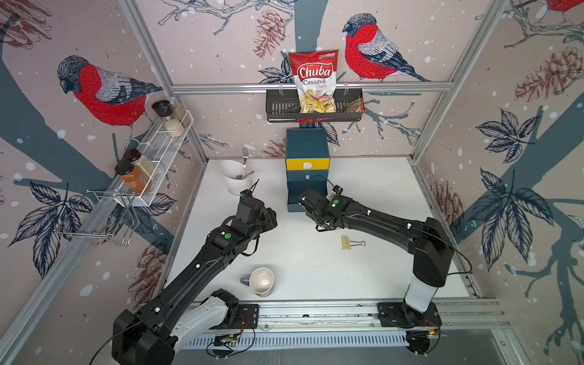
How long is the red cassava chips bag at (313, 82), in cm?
22.0
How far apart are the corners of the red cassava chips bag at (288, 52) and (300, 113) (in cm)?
22.1
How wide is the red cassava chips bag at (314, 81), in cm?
15.5
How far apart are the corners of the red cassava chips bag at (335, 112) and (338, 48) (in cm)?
22.8
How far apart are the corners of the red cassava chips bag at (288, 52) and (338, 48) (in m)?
0.182
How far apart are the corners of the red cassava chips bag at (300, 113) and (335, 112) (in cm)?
14.2
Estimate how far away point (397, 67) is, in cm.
91.8
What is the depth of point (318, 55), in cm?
80.7
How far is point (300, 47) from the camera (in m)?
0.863
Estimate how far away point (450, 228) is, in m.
0.998
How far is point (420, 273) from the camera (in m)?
0.481
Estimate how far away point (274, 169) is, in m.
1.200
